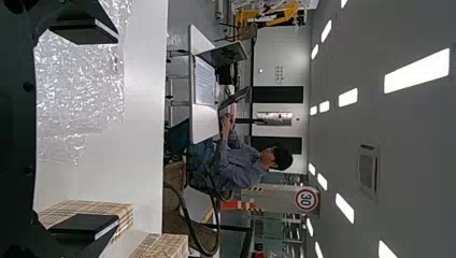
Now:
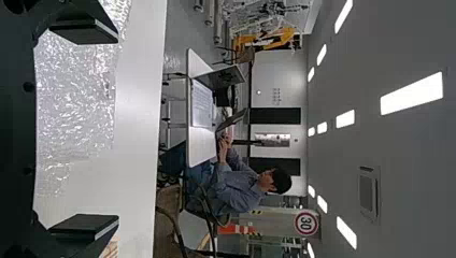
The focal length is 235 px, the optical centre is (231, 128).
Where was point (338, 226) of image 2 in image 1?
[337, 202]
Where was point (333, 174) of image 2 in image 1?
[334, 153]
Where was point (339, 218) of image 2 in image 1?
[338, 195]
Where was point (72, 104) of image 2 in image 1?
[85, 78]
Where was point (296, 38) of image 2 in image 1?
[300, 13]
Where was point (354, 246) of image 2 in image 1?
[352, 221]
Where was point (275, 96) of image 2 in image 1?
[278, 74]
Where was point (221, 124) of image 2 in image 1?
[223, 102]
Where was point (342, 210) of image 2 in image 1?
[341, 187]
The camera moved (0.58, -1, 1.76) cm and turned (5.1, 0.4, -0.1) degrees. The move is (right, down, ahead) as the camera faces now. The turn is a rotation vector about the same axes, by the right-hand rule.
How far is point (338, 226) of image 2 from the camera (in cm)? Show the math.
Same point in image 1: (337, 202)
Lens distortion: small
Without the rotation = (337, 202) rotated by (-5.1, -0.4, 0.1) degrees = (338, 226)
Shift in x = 338 - 338 = 0 px, too small to triangulate
Depth by eye ≈ 482.7 cm
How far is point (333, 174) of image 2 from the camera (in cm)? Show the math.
Same point in image 1: (334, 153)
Lens distortion: small
Without the rotation = (334, 153) rotated by (-5.1, -0.4, 0.1) degrees = (333, 174)
Shift in x = 333 - 333 = 0 px, too small to triangulate
Depth by eye ≈ 535.8 cm
